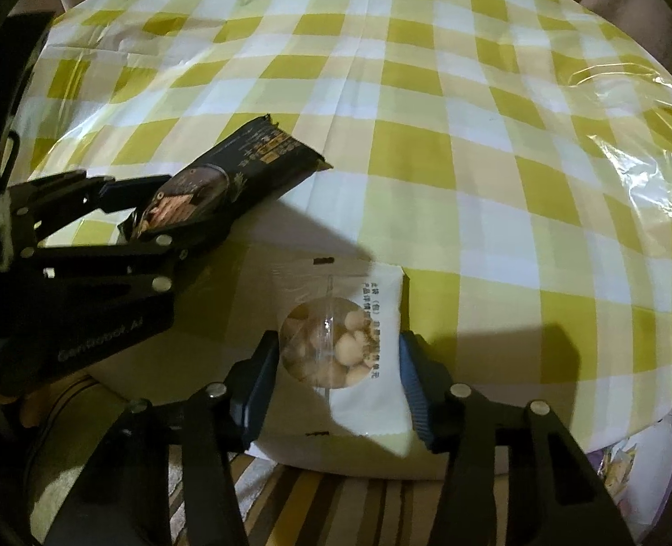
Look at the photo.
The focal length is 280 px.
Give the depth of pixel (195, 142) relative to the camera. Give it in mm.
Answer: 175 mm
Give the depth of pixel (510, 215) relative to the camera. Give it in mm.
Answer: 149 mm
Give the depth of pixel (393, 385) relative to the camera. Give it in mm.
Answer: 108 mm
